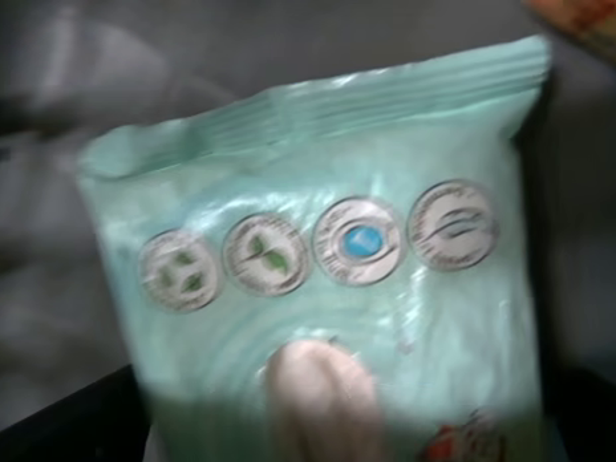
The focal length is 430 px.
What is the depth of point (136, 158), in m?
0.077
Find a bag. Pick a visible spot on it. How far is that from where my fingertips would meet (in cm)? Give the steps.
Where the fingertips would meet: at (349, 392), depth ≈ 9.5 cm
Bag: at (307, 211), depth ≈ 7.2 cm
Ahead = object depth - fingertip depth = 7.2 - 9.5 = -2.3 cm
Right of the fingertips ≈ -0.7 cm
Down from the fingertips ≈ -3.8 cm
Straight-line distance = √(ahead² + right² + down²) = √((-2.3)² + (-0.7)² + (-3.8)²) = 4.5 cm
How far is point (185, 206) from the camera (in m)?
0.074
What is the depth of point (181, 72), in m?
0.086
